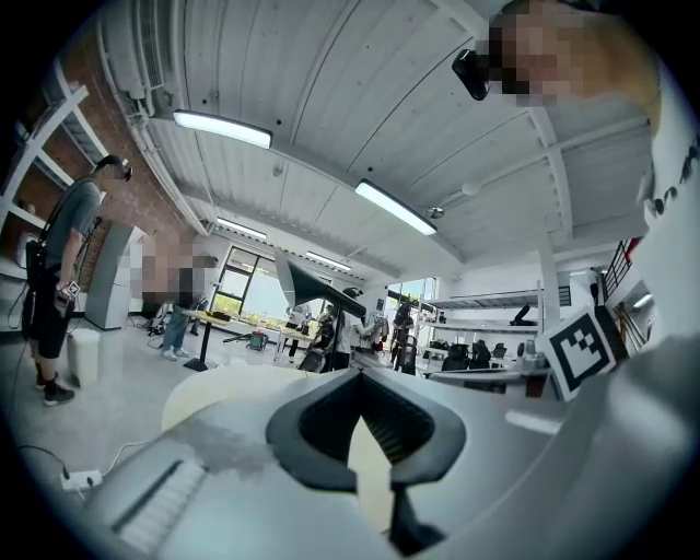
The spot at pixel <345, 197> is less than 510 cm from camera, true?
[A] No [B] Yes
[B]
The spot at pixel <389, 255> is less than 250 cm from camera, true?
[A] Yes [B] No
[B]
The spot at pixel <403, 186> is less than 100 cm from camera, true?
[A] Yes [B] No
[B]
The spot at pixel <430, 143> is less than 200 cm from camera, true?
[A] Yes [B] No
[A]
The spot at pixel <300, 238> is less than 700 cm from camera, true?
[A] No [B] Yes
[B]
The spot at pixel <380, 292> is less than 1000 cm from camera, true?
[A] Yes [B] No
[A]
